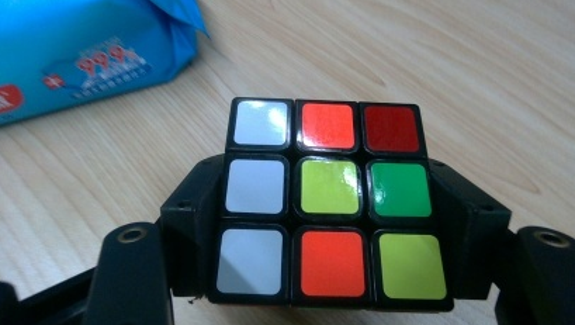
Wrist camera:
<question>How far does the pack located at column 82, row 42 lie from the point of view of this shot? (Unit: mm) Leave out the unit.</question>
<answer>128</answer>
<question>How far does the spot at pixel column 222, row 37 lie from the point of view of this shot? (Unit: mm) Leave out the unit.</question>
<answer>190</answer>
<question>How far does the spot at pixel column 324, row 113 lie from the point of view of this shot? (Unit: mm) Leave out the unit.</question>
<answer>76</answer>
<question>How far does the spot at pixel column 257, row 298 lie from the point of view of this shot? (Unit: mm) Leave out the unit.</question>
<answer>68</answer>
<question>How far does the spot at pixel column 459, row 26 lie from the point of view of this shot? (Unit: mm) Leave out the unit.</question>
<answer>210</answer>
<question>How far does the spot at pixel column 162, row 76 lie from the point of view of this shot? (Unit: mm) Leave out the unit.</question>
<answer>164</answer>
